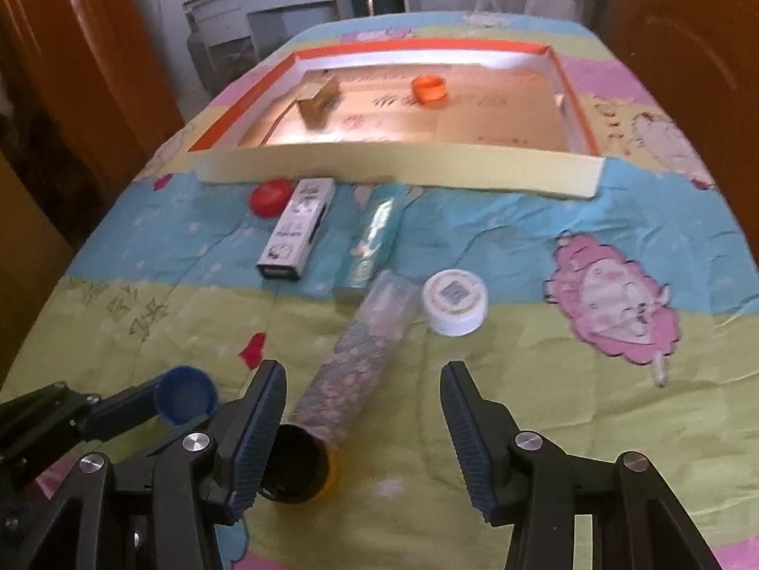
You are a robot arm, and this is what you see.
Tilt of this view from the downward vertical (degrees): 38
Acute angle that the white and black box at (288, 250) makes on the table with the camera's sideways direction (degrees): 79
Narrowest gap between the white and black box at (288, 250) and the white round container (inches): 2.7
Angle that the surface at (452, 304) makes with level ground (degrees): 1
